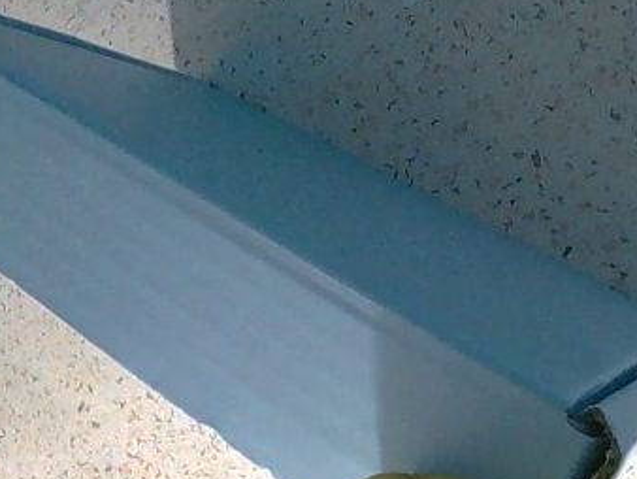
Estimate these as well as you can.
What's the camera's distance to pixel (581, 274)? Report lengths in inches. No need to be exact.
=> Maybe 8 in.
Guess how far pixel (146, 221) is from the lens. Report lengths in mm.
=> Somewhere near 126 mm.
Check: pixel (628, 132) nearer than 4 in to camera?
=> No.
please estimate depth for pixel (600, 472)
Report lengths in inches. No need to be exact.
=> Looks like 3 in.
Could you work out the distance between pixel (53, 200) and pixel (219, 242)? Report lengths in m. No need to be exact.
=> 0.04 m
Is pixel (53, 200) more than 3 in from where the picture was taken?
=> Yes.
